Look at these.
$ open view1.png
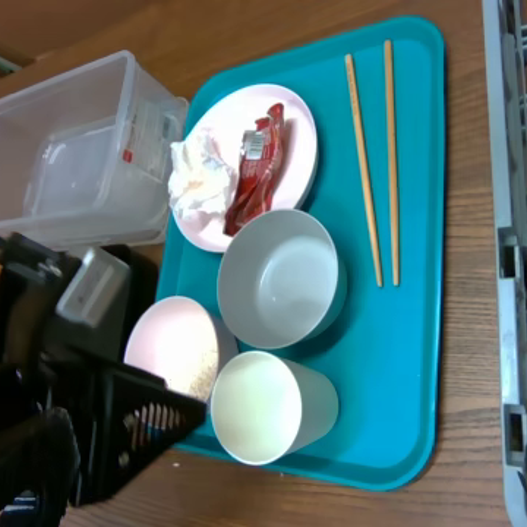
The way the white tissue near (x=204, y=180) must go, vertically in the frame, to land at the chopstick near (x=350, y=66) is up.
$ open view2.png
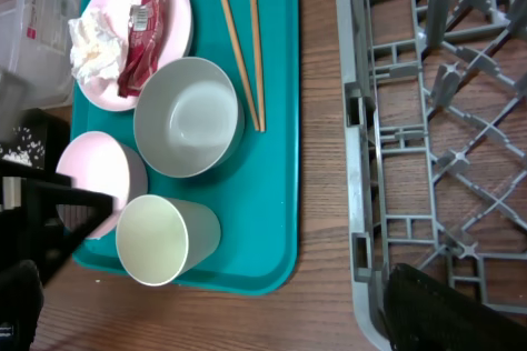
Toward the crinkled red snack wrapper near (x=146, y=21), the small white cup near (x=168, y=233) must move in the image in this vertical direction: up.
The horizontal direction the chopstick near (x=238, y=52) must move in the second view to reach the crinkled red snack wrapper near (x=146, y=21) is left.
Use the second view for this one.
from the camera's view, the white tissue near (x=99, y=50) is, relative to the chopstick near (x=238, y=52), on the left.
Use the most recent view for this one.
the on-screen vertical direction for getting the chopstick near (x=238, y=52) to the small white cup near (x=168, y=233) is down
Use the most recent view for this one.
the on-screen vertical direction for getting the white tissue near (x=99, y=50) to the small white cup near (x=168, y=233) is down
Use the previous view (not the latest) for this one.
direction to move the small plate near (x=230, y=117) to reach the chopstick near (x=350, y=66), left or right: right
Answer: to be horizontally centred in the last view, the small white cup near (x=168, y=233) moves right.
